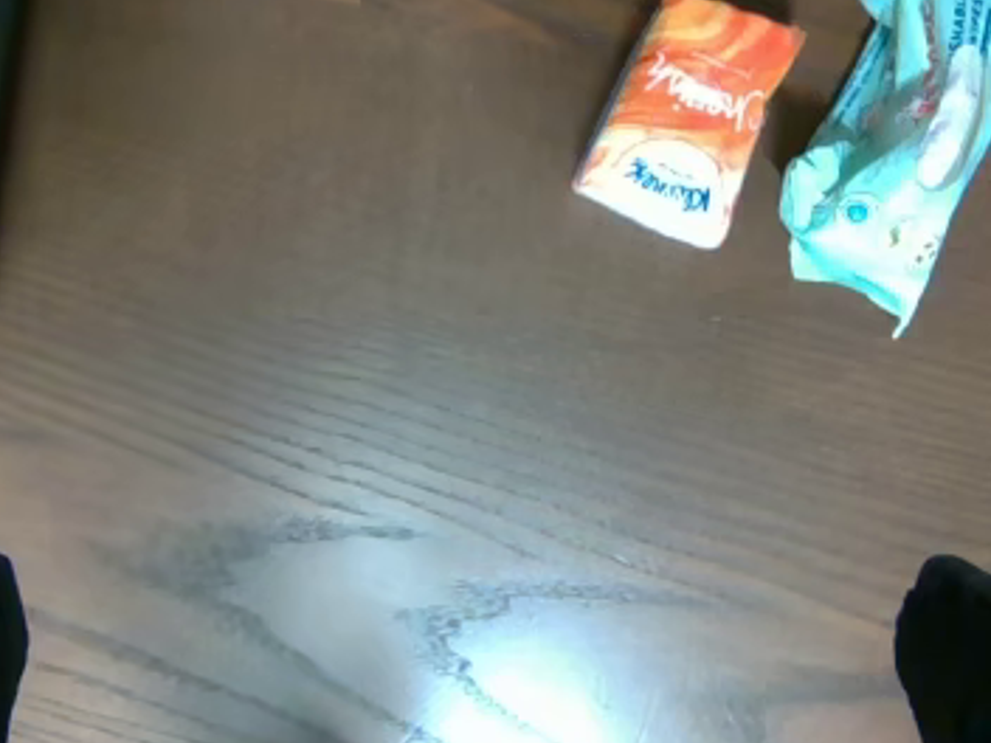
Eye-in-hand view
[request] open gripper how much for the orange packet at (x=665, y=164)?
[reply] about 1.8 inches
[request] How long is the orange packet at (x=665, y=164) from one end to the other?
[reply] about 2.9 inches
[request] I want to know how far the teal packet at (x=967, y=4) is from the camera.
[reply] about 10.6 inches
[request] how far away is the teal packet at (x=967, y=4) from the orange packet at (x=665, y=164)
[reply] about 3.9 inches
[request] camera to the orange packet at (x=665, y=164) distance pls
[reply] about 11.3 inches
